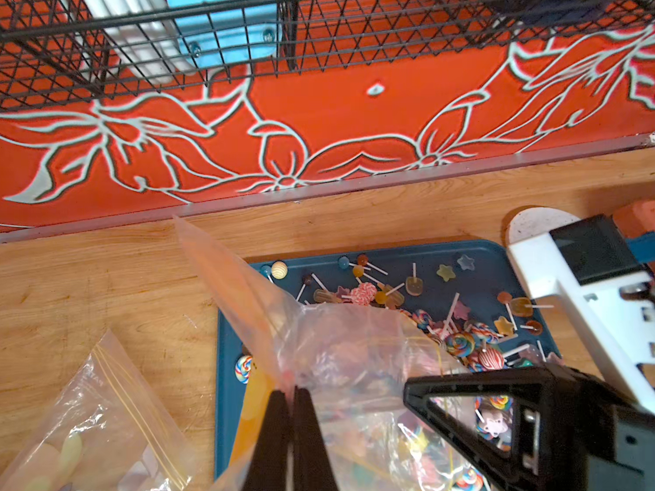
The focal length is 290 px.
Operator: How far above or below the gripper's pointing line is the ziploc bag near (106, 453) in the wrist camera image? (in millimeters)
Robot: down by 241
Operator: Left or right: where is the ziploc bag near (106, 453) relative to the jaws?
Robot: left
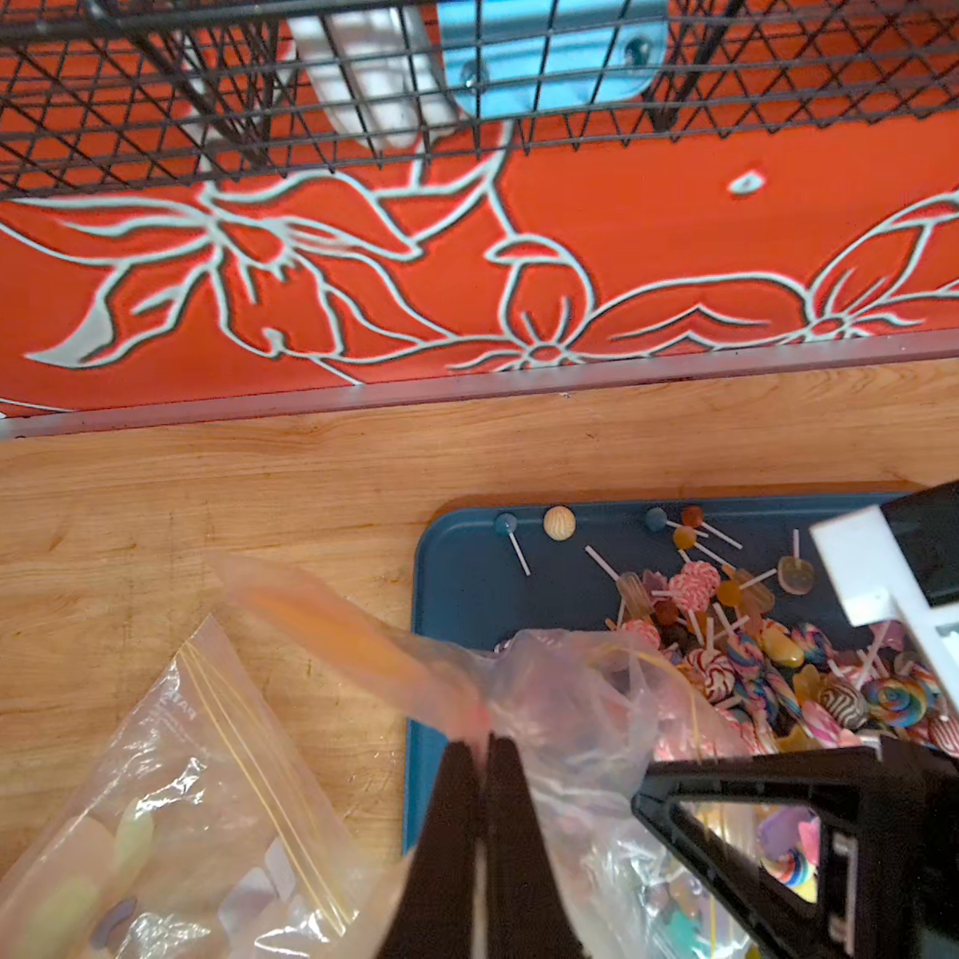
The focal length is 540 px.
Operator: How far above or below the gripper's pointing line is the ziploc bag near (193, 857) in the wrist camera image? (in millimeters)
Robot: down by 232
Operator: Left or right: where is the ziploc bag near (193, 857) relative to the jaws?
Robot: left
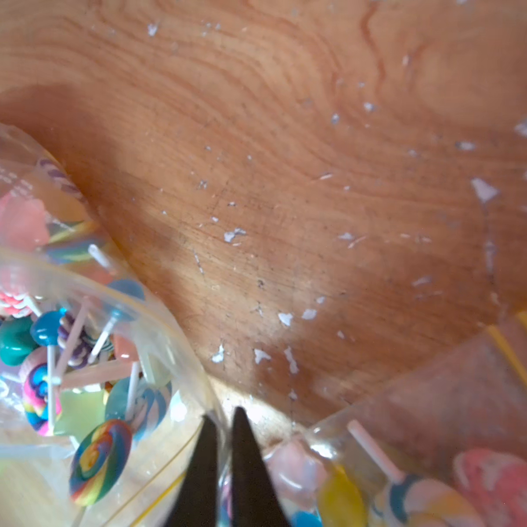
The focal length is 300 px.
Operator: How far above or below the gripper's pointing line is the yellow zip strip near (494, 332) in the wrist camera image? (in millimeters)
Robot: up by 39
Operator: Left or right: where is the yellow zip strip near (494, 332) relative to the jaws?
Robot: right
